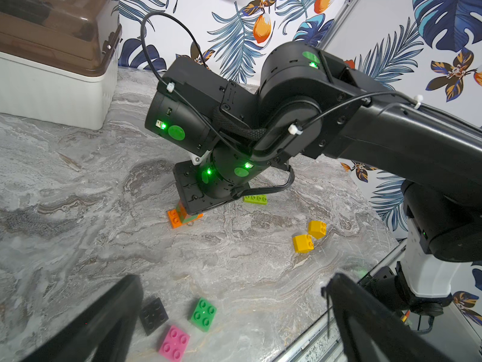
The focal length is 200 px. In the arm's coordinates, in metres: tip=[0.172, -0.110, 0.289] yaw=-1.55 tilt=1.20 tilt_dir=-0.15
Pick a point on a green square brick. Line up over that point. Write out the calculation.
Green square brick: at (203, 314)
Going straight down, the gripper lands at: (157, 329)
Offset right in the picture ≈ 0.065 m
Offset up in the picture ≈ 0.020 m
Picture right, in the arm's axes = (cos(yaw), sin(yaw)) = (cos(-1.55), sin(-1.55)) = (0.021, -1.000)
Picture up, in the arm's axes = (-sin(yaw), cos(yaw)) = (1.000, 0.021)
Move = offset right * picture right + offset up * picture up = 0.065 * (0.021, -1.000) + 0.020 * (1.000, 0.021) = (0.021, -0.065) m
Target = tip + move = (0.172, -0.110) + (0.021, -0.065) = (0.193, -0.175) m
Length of the move = sqrt(0.021^2 + (-0.065)^2) = 0.068 m
Already lined up (within 0.02 m)? 0.068 >= 0.02, so no
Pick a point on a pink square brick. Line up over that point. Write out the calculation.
Pink square brick: at (175, 342)
Going straight down, the gripper lands at: (157, 329)
Offset right in the picture ≈ 0.029 m
Offset up in the picture ≈ -0.013 m
Picture right, in the arm's axes = (cos(yaw), sin(yaw)) = (cos(-1.55), sin(-1.55)) = (0.021, -1.000)
Picture up, in the arm's axes = (-sin(yaw), cos(yaw)) = (1.000, 0.021)
Move = offset right * picture right + offset up * picture up = 0.029 * (0.021, -1.000) + (-0.013) * (1.000, 0.021) = (-0.012, -0.029) m
Target = tip + move = (0.172, -0.110) + (-0.012, -0.029) = (0.160, -0.139) m
Length of the move = sqrt((-0.012)^2 + (-0.029)^2) = 0.031 m
Already lined up (within 0.02 m)? 0.031 >= 0.02, so no
